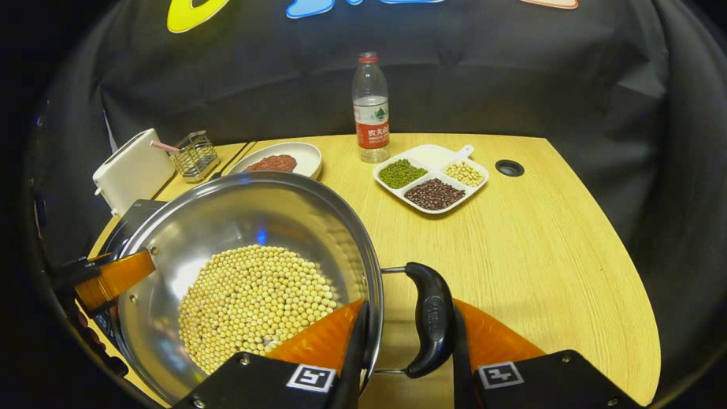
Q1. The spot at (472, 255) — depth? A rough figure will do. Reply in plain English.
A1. The distance between the lens and the spot at (472, 255) is 27 centimetres.

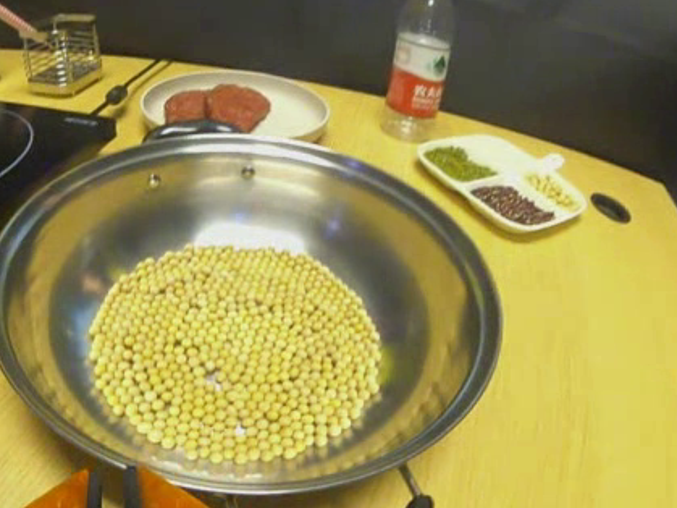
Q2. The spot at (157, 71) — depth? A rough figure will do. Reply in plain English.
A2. The distance between the lens and the spot at (157, 71) is 65 centimetres.

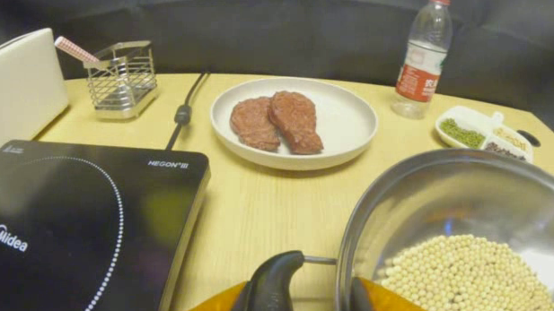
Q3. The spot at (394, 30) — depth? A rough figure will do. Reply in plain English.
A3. The distance between the lens and the spot at (394, 30) is 48 centimetres.

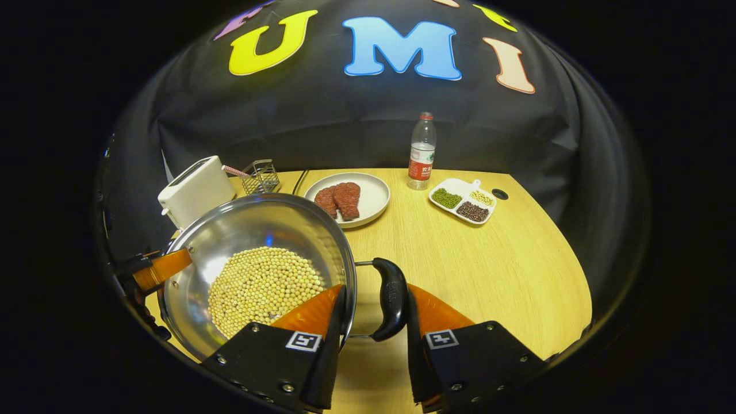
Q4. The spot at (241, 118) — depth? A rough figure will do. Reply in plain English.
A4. The distance between the lens and the spot at (241, 118) is 43 centimetres.

